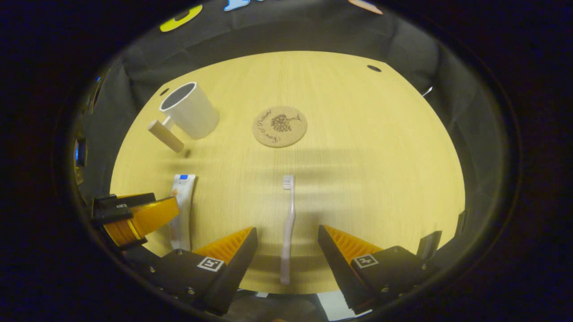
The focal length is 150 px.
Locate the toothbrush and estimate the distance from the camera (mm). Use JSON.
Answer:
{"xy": [287, 227], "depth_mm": 165}

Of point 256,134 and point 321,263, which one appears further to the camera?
point 256,134

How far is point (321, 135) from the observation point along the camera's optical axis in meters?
0.22

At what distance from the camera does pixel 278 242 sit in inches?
6.34

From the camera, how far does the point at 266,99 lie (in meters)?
0.27

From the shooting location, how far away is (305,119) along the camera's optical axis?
0.23m

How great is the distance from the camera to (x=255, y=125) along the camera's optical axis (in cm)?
23.4

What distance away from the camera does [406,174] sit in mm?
179

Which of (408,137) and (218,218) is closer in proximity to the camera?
(218,218)

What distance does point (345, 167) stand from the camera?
196 millimetres

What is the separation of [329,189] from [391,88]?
377 mm

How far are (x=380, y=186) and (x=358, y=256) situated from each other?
0.461 feet

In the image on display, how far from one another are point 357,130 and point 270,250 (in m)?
0.25

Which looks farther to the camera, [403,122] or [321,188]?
[403,122]

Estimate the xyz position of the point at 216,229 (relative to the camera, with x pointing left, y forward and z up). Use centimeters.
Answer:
(10.2, 17.0, -10.6)

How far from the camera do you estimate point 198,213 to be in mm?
180

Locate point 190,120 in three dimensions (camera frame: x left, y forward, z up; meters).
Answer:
(0.152, 0.180, 0.081)

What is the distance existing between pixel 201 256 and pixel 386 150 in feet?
0.93
